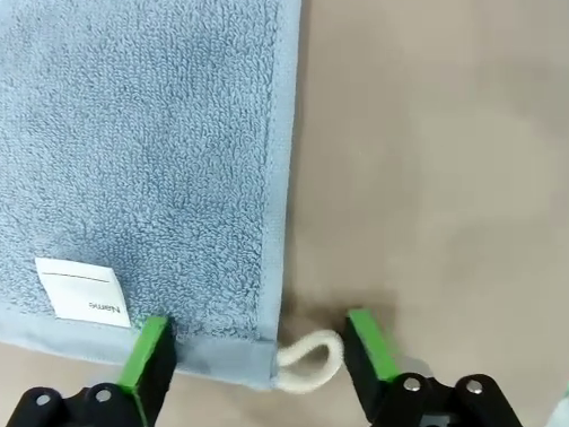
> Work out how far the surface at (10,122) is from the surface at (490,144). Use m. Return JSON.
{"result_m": 0.171}
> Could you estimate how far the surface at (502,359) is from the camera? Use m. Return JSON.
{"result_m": 0.160}
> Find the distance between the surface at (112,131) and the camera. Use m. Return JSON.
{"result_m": 0.125}
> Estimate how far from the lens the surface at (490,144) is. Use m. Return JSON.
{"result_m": 0.133}
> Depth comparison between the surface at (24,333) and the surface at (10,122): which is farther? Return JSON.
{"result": "surface at (24,333)"}
